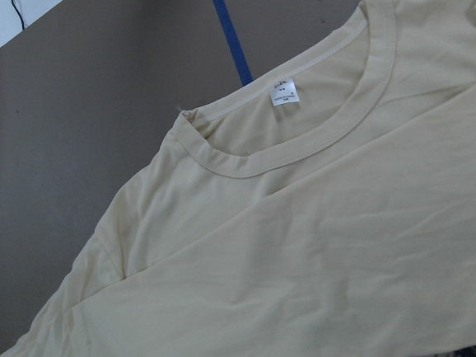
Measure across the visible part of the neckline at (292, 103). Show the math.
Real span ≈ 17.6 cm
Edge pixels: (199, 163), (395, 39)
Span in the image = √((395 − 199)² + (163 − 39)²) = 232 px
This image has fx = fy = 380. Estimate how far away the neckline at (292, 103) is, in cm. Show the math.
Depth = focal length × real span ÷ span in the image = 380 × 17.6 ÷ 232 = 28.8 cm
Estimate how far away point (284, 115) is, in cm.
30.2
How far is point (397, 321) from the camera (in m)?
0.23
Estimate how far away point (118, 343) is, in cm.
31.4
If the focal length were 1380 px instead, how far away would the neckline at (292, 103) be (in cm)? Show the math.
Depth = focal length × real span ÷ span in the image = 1380 × 17.6 ÷ 232 = 104.7 cm
